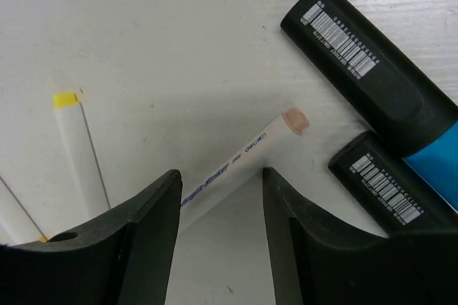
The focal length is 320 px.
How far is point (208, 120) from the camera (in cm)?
15.0
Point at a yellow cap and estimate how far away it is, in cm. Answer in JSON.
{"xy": [66, 99], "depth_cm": 16.0}
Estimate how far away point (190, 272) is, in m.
0.170
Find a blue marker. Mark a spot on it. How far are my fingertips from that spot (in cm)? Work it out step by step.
Where the fingertips would meet: pixel (221, 176), depth ≈ 14.9 cm
Blue marker: pixel (416, 119), depth ≈ 11.7 cm
Ahead = object depth - fingertip depth = 11.7 - 14.9 = -3.2 cm
Right of the fingertips ≈ 7.3 cm
Down from the fingertips ≈ -2.5 cm
Distance = sqrt(ahead^2 + right^2 + down^2) = sqrt((-3.2)^2 + 7.3^2 + (-2.5)^2) = 8.4 cm
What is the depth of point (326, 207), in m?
0.148
